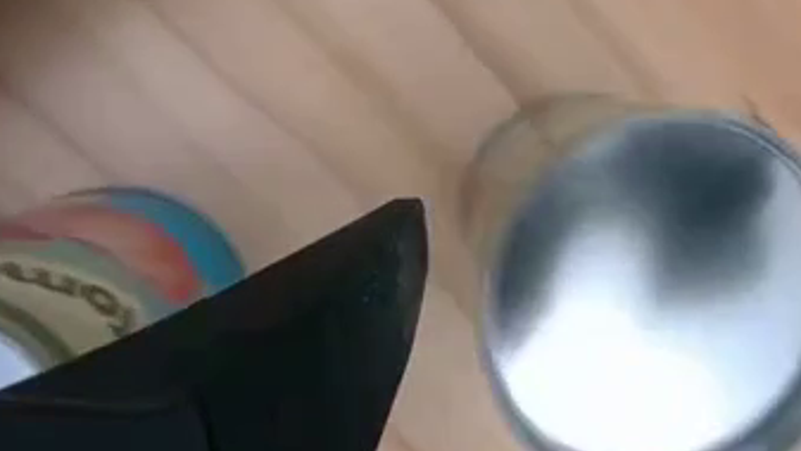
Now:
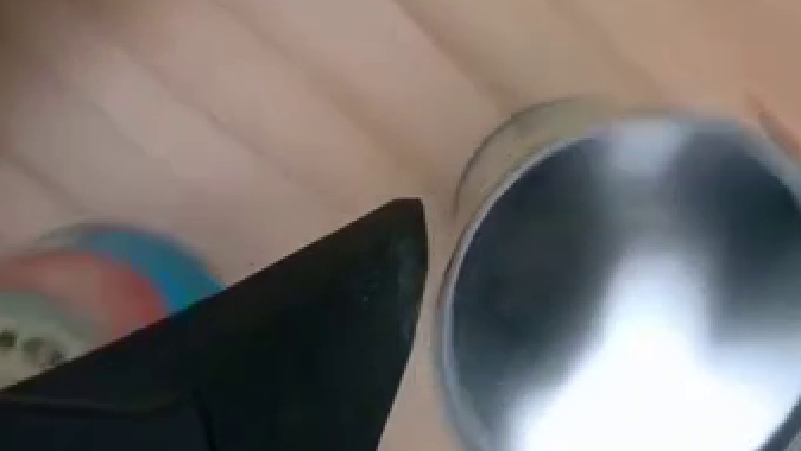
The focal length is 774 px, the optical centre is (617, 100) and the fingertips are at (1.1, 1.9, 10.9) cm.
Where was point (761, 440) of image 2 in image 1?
[757, 409]
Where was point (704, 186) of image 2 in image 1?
[719, 181]
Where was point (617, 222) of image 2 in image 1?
[637, 209]
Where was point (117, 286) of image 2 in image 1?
[149, 245]
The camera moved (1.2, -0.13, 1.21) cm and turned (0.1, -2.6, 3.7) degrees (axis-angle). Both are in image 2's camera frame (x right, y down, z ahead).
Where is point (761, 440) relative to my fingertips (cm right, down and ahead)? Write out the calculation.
Match in image 1: (757, 409)
Lens distortion: small
Without the rotation = (757, 409) rotated by (-0.1, 2.6, -3.7) degrees = (814, 403)
Disparity in x = 814 - 761 = 53 px
Pixels from centre = 814 - 617 = 197 px
Depth = (focal length × move right - pixels from centre × move ahead) / disparity = (774 × 1.2 - 197 × 1.21) / 53 = (928.8 - 238.37) / 53 = 690.43 / 53 = 13.0 cm
Right of the camera = (x - centre x) × depth / focal length = (761 - 617) × 13.0 / 774 = 2.4 cm
Down from the camera = (y - centre y) × depth / focal length = (440 - 100) × 13.0 / 774 = 5.7 cm
From the fingertips = (right, down, depth) - fingertips = (2.4, 5.7, 13.0) - (1.1, 1.9, 10.9) = (1.3, 3.8, 2.1) cm
Would the fingertips close on that exact spot? no
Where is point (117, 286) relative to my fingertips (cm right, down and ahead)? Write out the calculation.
Match in image 1: (149, 245)
Lens distortion: small
Without the rotation = (149, 245) rotated by (-0.1, 2.6, -3.7) degrees = (206, 271)
Disparity in x = 206 - 117 = 89 px
Pixels from centre = 206 - 617 = -411 px
Depth = (focal length × move right - pixels from centre × move ahead) / disparity = (774 × 1.2 - (-411) × 1.21) / 89 = (928.8 - (-497.31)) / 89 = 1426.11 / 89 = 16.0 cm
Right of the camera = (x - centre x) × depth / focal length = (117 - 617) × 16.0 / 774 = -10.3 cm
Down from the camera = (y - centre y) × depth / focal length = (286 - 100) × 16.0 / 774 = 3.8 cm
From the fingertips = (right, down, depth) - fingertips = (-10.3, 3.8, 16.0) - (1.1, 1.9, 10.9) = (-11.4, 1.9, 5.1) cm
Would the fingertips close on that exact spot? no
